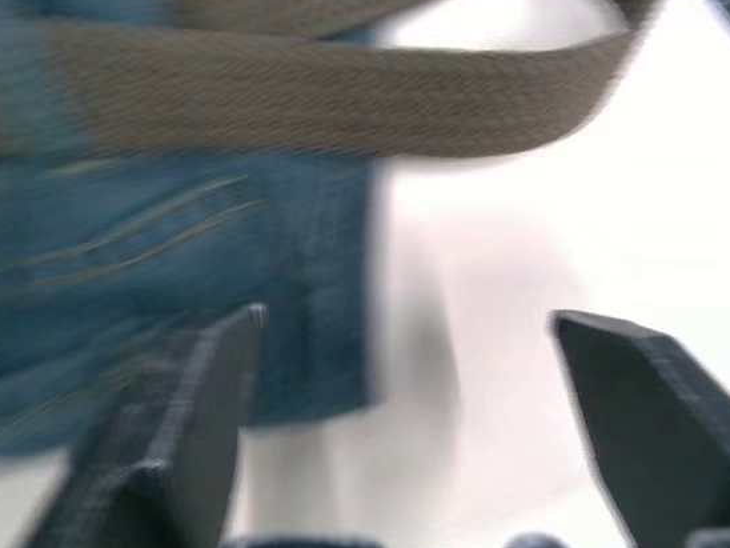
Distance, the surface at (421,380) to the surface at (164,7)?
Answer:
Approx. 141 millimeters.
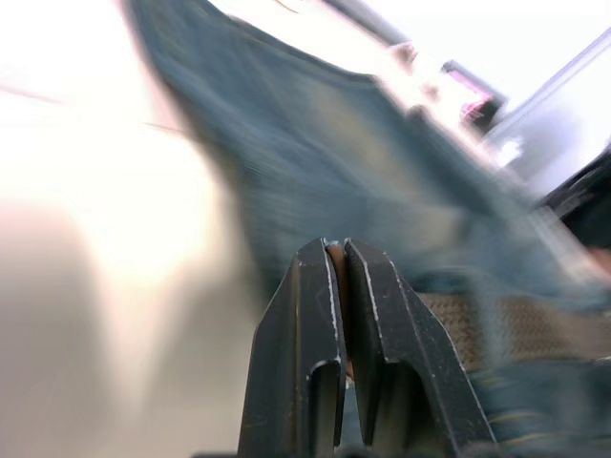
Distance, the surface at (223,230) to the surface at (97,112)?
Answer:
Approx. 63 millimeters.
